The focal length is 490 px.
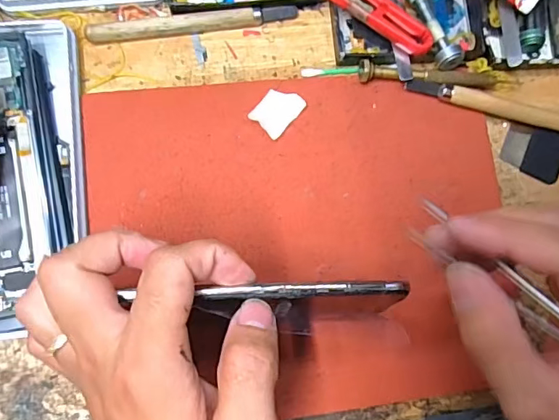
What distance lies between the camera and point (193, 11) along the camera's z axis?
309 millimetres

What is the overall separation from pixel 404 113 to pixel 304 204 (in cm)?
8.9

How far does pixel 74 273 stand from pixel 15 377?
0.12m

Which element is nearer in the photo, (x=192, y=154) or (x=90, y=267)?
(x=90, y=267)

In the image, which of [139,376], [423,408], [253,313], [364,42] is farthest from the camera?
[364,42]

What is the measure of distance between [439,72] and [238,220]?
0.526ft

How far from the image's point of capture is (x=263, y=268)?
29.2 cm

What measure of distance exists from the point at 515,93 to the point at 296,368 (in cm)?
22.9

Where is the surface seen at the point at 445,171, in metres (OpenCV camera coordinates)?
(0.107, -0.025, 0.313)

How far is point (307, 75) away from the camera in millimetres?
317

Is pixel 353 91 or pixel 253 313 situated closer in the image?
pixel 253 313

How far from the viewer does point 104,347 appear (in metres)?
0.20

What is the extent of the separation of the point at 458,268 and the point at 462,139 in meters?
0.15

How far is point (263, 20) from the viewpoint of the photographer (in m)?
0.32

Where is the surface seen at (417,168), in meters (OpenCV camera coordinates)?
(0.089, -0.026, 0.312)

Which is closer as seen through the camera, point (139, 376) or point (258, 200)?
point (139, 376)

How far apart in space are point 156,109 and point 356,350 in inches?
7.45

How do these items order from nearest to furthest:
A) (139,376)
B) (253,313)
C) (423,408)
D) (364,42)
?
(139,376) → (253,313) → (423,408) → (364,42)

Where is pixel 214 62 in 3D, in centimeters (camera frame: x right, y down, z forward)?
(-4.2, -9.5, 31.4)

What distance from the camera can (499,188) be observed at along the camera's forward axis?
0.32 m

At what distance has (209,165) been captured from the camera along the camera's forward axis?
29.8 cm

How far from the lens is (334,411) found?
0.935 ft

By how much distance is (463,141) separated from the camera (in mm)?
317
